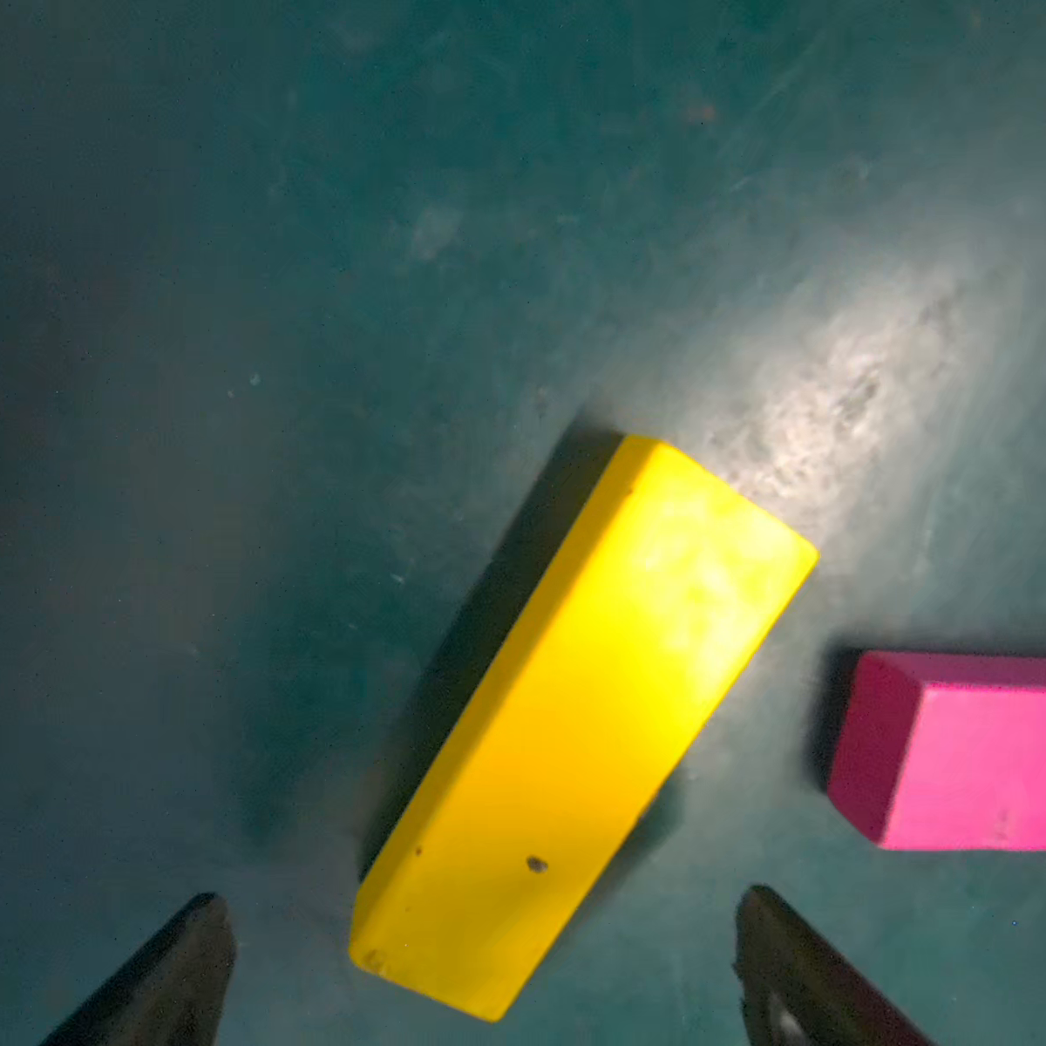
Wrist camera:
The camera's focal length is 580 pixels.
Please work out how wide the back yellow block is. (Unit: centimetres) approx. 3.0 centimetres
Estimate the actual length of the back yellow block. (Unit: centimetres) approx. 8.8 centimetres
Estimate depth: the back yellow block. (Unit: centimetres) approx. 7.8 centimetres
